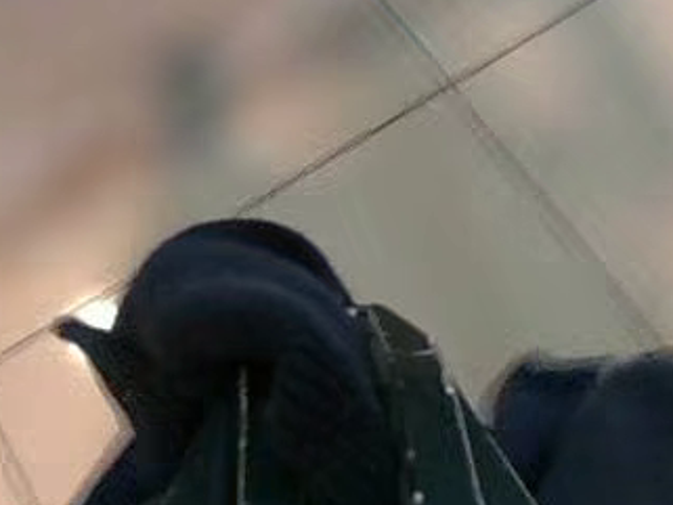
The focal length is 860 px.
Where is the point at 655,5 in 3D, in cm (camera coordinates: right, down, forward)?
(31.0, -24.2, 84.9)

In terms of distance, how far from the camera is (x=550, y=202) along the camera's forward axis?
2.686 feet

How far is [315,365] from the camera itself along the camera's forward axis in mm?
79

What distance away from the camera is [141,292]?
0.091 meters

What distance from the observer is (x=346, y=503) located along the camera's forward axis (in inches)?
2.91

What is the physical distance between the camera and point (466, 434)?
0.080 meters

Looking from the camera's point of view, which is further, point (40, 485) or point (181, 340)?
point (40, 485)

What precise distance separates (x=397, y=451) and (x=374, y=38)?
0.823m

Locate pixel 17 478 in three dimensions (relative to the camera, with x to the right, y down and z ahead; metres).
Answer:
(-0.283, 0.201, 0.745)

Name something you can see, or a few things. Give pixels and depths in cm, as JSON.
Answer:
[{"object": "dark navy garment", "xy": [252, 355], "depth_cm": 8.5}]

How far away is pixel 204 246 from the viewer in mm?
86

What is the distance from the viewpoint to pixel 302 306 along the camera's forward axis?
0.268ft

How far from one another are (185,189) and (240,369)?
75.5 cm

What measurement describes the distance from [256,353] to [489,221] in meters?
0.747

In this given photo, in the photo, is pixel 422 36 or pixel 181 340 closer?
pixel 181 340

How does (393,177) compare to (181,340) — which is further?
(393,177)

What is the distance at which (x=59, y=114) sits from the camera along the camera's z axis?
0.845 metres
